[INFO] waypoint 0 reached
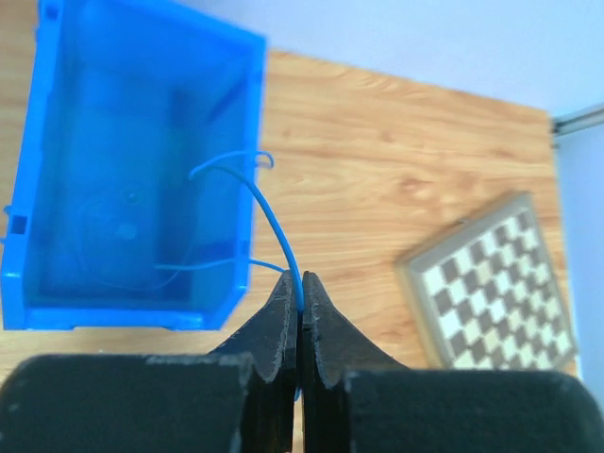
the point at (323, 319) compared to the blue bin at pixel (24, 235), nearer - The point at (323, 319)
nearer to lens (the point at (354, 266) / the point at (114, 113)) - The point at (114, 113)
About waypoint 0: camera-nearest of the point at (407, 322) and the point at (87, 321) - The point at (87, 321)
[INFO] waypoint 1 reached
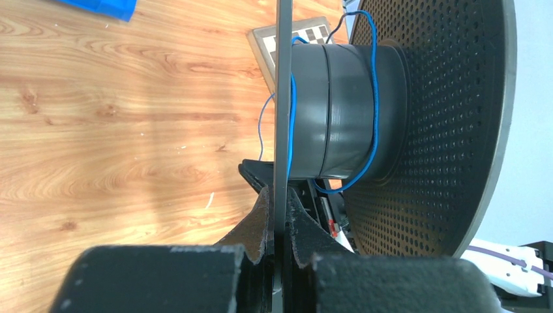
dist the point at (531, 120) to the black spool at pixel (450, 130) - 75.0 cm
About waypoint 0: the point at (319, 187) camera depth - 47.4 cm
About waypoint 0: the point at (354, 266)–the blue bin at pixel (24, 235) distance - 34.0 cm
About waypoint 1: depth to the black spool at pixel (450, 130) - 10.7 cm
